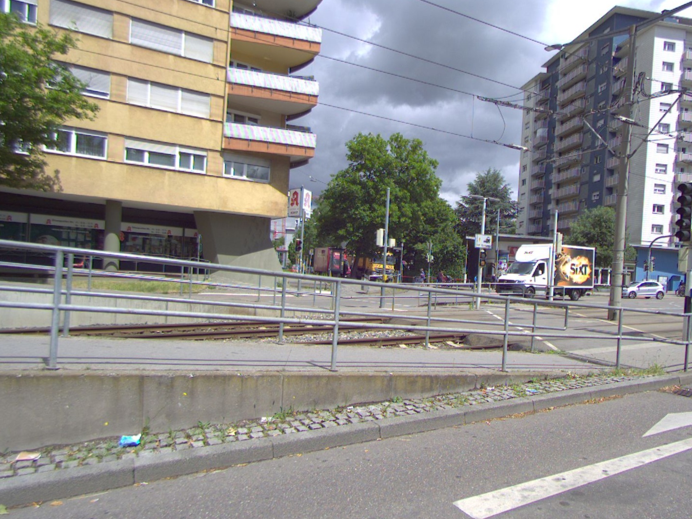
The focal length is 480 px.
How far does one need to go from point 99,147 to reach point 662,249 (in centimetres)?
6658

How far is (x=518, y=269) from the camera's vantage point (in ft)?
87.0

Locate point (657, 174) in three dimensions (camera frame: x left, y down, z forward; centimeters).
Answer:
(-4418, -1162, 6588)

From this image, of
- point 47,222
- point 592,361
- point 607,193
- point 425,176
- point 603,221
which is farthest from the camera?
point 607,193

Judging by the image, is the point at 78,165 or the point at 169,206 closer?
the point at 78,165

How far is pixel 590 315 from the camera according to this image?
1527 cm

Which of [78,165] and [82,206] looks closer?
[78,165]

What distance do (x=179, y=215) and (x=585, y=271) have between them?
2468 centimetres

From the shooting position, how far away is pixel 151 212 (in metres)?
28.4

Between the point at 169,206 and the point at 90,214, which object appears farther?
the point at 169,206

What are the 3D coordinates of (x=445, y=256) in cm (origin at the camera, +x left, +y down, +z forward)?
(-1327, -32, 6281)

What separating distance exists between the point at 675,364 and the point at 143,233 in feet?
89.5

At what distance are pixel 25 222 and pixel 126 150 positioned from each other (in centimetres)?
643

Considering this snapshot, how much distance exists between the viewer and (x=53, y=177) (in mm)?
22903

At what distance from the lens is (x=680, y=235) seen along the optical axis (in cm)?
1084

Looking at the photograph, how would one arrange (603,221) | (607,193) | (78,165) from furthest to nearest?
1. (607,193)
2. (603,221)
3. (78,165)

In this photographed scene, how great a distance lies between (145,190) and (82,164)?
2795 millimetres

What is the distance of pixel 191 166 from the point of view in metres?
25.4

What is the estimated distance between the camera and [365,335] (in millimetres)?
10078

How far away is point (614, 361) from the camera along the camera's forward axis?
7.13 m

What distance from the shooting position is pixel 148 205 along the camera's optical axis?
28312 millimetres

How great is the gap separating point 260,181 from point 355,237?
10.2 meters

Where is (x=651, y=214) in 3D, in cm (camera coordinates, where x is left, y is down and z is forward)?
(-4341, -612, 6574)
